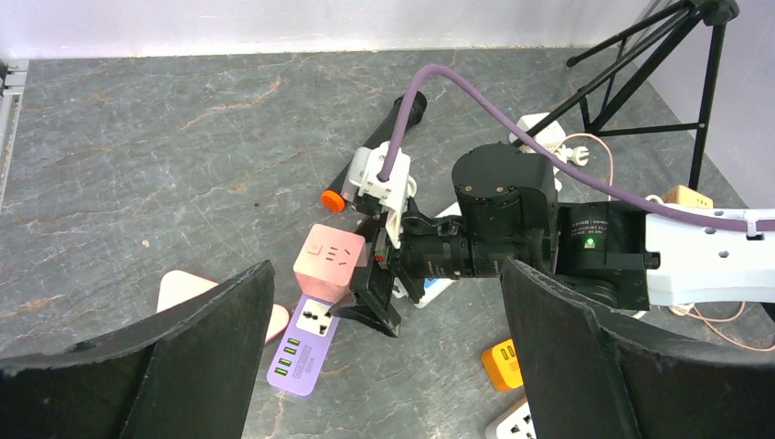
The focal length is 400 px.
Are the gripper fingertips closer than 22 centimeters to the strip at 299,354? No
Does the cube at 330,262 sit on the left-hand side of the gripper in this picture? Yes
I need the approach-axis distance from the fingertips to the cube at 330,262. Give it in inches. 5.5
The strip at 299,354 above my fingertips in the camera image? No
